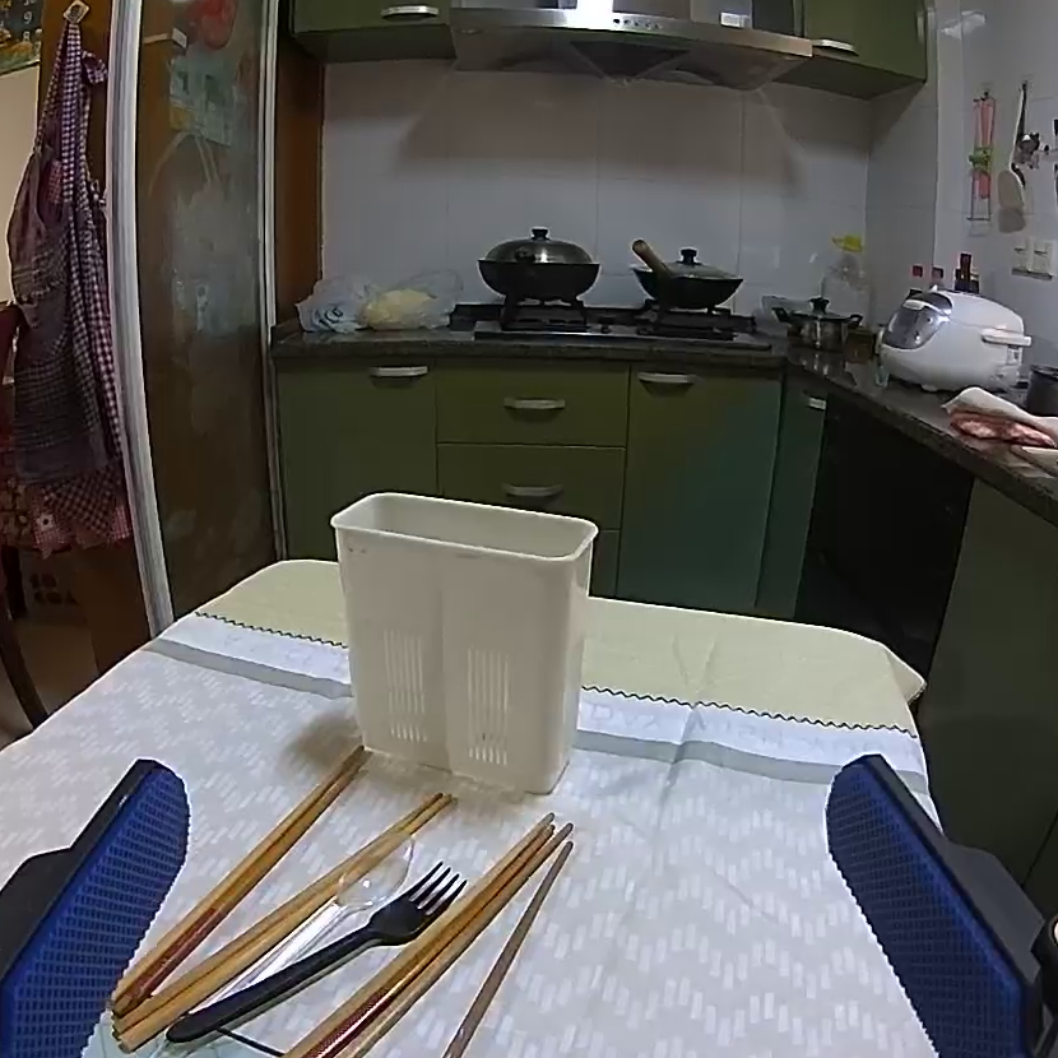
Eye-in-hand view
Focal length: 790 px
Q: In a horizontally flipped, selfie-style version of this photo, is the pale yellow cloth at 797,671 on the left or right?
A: left
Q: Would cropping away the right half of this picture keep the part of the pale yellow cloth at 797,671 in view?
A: no
